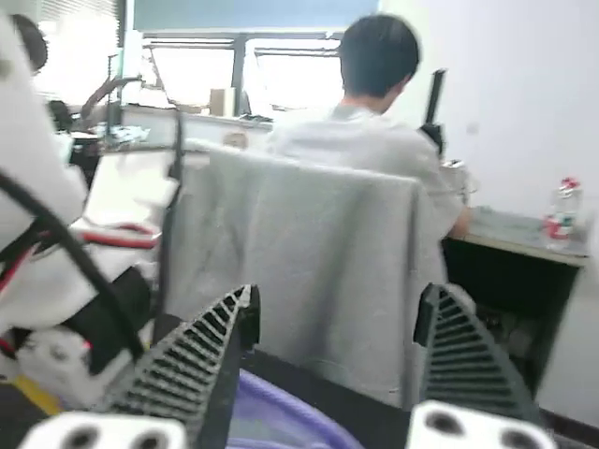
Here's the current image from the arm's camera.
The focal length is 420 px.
How far from the camera would you say the spot at (x=246, y=102) is (metres)? Digits only.

2.34

How far apart are the spot at (x=283, y=65) and the spot at (x=590, y=369) in real space, point to point (metres)? Digits only.

1.88

what depth is the spot at (x=590, y=369) at
Measure in metres. Digits only.

1.40

How much greater is the camera distance to the spot at (x=236, y=33) than to the spot at (x=494, y=174) (metres)? Digits only.

0.64

Figure out whether the spot at (x=283, y=65) or the spot at (x=562, y=285) is nearer the camera.

spot at (x=562, y=285)

Distance from the spot at (x=494, y=174) to the spot at (x=562, y=285) (metres)? Digits only.

0.52

quick q: the spot at (x=503, y=267) under 2.4 m from the cam?

yes

